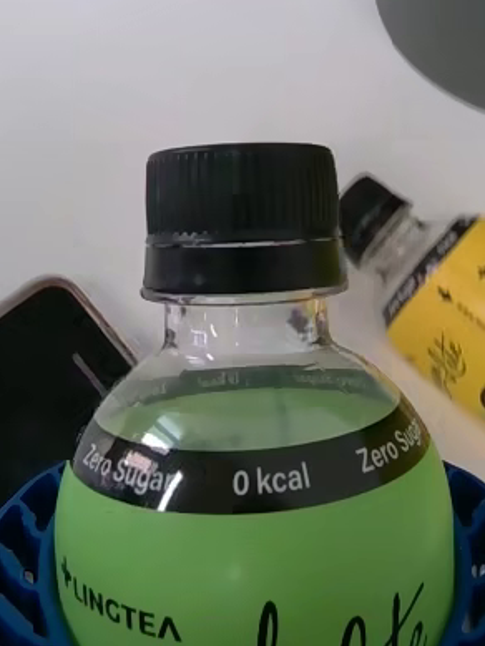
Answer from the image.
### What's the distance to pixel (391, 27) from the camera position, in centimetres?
Pixel (391, 27) sits about 30.6 cm away.

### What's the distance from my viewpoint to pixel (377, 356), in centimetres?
I'd estimate 26.6 cm.

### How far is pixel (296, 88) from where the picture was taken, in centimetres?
Close to 30.0 cm.

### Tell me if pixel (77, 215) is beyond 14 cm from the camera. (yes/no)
yes

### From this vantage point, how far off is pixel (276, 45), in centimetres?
It's roughly 30.6 cm from the lens.

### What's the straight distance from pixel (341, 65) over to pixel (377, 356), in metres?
They're about 0.144 m apart.

